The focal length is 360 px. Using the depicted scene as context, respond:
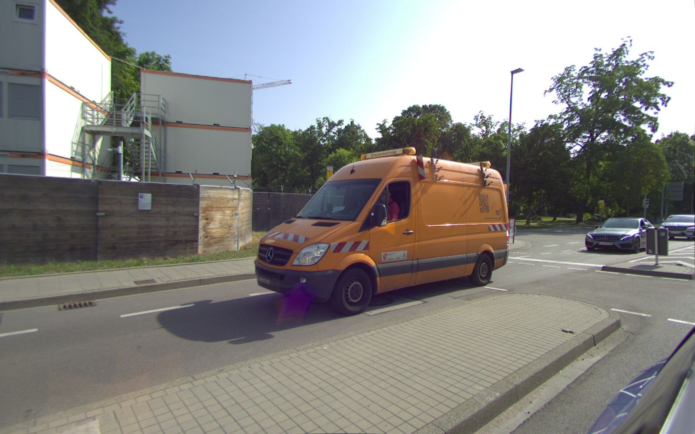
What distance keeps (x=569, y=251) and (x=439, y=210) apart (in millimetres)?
11115

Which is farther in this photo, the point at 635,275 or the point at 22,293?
the point at 635,275

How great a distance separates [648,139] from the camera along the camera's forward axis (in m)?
36.7

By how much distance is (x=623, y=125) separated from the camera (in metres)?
39.8

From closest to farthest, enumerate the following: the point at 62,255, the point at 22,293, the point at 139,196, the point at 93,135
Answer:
the point at 22,293
the point at 62,255
the point at 139,196
the point at 93,135

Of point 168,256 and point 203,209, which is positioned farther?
point 203,209

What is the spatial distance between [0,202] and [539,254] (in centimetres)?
1604

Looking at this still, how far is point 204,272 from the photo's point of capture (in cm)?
800

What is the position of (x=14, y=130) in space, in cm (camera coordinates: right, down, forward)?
(-1172, -283, 1283)

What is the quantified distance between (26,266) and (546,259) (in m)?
14.6

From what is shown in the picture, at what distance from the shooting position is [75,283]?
22.4ft

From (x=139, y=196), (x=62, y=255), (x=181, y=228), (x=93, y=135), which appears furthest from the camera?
(x=93, y=135)

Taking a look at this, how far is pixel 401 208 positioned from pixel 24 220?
8.54 m

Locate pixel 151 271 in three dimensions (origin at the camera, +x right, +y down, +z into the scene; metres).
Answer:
(-4.28, 1.27, 8.05)

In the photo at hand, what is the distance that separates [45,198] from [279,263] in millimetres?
6726

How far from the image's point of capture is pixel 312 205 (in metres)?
6.91

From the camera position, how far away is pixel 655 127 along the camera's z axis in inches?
1708

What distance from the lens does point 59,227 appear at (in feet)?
28.3

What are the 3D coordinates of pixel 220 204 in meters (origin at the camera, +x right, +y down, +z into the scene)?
(-3.87, -0.25, 11.34)

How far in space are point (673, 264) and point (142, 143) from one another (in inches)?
832

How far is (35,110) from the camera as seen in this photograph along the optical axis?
12995 millimetres

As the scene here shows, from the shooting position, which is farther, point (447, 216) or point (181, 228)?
point (181, 228)

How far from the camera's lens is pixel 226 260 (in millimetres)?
9643
